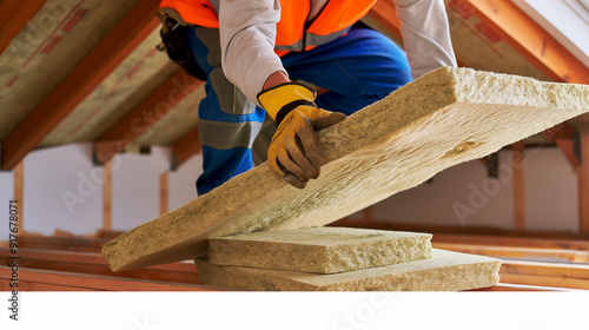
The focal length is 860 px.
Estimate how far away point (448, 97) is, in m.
1.45
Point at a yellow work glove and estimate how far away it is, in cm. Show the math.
Position in the image: (296, 132)
Endpoints: (291, 83), (300, 187)
Span in the image = sqrt((300 - 291)^2 + (187 - 83)^2) = 104 px
Actual span: about 19.6 cm
Depth = focal length * actual span / span in the image = 860 * 19.6 / 104 = 162.1 cm
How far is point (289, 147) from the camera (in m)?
1.59
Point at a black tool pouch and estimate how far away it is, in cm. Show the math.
Position in the image: (178, 46)
Endpoints: (158, 12), (203, 80)
Span in the image = sqrt((203 - 158)^2 + (80 - 12)^2) = 82 px
Actual span: about 22.3 cm
Depth = focal length * actual span / span in the image = 860 * 22.3 / 82 = 233.9 cm
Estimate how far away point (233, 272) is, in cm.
187.5
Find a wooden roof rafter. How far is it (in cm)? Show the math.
Position in the image: (145, 116)
Endpoints: (96, 157), (191, 76)
Span in the image = sqrt((191 - 96)^2 + (157 - 76)^2) = 125 px
Actual span: about 69.7 cm
Depth = focal length * actual span / span in the image = 860 * 69.7 / 125 = 479.5 cm
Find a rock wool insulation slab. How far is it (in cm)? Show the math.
Position in the image: (365, 279)
Endpoints: (200, 279), (497, 272)
Span in the image = sqrt((497 - 200)^2 + (279 - 272)^2) = 297 px
Actual span: about 61.1 cm
Depth = focal length * actual span / span in the image = 860 * 61.1 / 297 = 176.9 cm
